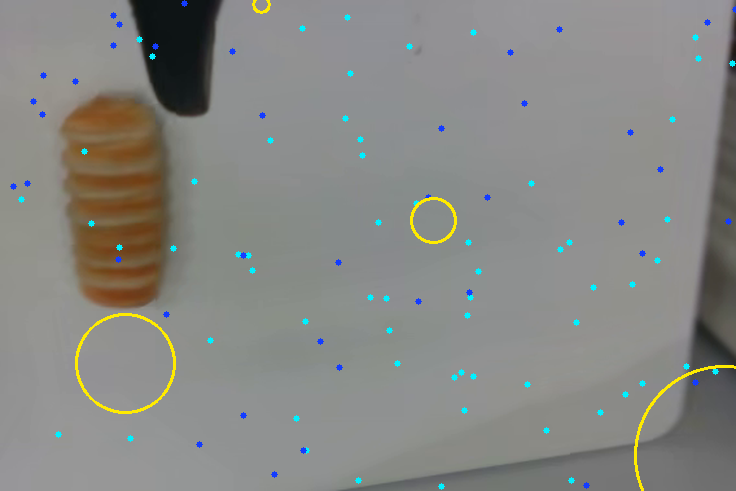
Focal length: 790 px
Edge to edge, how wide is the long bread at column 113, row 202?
6.2 cm
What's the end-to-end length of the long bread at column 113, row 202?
14.7 cm
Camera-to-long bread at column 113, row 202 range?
51.0 cm
